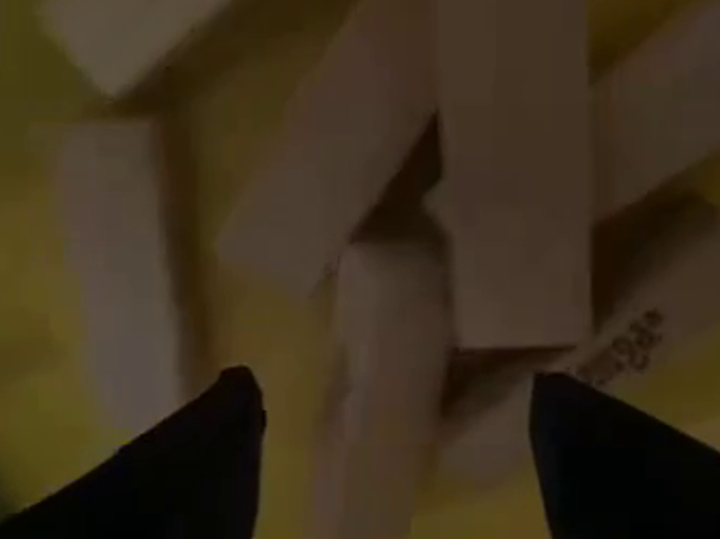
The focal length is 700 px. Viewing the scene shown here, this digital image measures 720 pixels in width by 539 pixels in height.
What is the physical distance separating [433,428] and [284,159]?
0.222ft

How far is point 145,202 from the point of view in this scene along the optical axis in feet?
0.496

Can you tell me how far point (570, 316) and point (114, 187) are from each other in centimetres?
9.9

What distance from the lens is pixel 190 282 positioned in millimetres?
163

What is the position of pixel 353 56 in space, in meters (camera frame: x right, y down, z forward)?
(-0.001, -0.041, 0.135)

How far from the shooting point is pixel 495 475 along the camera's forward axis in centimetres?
15.6

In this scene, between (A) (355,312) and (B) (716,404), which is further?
(B) (716,404)

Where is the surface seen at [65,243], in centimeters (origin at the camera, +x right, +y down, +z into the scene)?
(-6.9, -0.6, 16.1)

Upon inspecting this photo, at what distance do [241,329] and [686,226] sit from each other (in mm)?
101

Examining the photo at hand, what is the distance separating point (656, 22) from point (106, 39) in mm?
110

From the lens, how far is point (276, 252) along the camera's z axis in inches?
5.80

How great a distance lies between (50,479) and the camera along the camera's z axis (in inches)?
7.80

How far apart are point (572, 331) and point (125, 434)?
0.375 ft

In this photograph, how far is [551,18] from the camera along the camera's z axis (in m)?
0.118

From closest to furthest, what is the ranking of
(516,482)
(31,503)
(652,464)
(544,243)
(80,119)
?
(652,464)
(544,243)
(80,119)
(516,482)
(31,503)

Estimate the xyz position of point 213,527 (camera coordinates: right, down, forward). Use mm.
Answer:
(-16, 28, 75)

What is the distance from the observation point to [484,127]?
0.129m

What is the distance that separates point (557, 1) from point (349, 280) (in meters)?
0.064

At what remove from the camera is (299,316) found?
0.552ft

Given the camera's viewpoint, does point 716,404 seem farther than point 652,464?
Yes

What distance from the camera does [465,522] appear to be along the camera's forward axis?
0.185 m

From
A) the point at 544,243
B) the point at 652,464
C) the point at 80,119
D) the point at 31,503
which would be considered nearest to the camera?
the point at 652,464

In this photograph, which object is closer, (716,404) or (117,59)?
(117,59)
